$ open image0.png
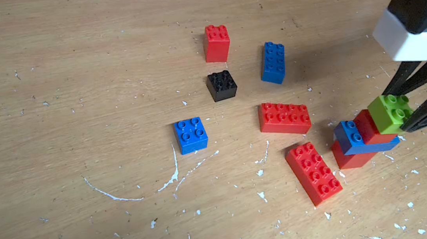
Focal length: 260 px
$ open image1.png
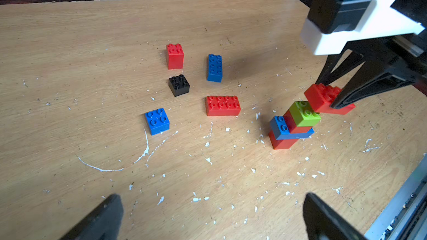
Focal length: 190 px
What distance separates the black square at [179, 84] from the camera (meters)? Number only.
0.357
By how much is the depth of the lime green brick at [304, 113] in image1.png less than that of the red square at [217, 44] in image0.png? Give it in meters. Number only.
0.104
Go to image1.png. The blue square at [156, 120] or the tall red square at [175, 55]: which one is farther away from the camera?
tall red square
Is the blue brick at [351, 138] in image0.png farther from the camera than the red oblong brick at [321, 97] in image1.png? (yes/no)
yes
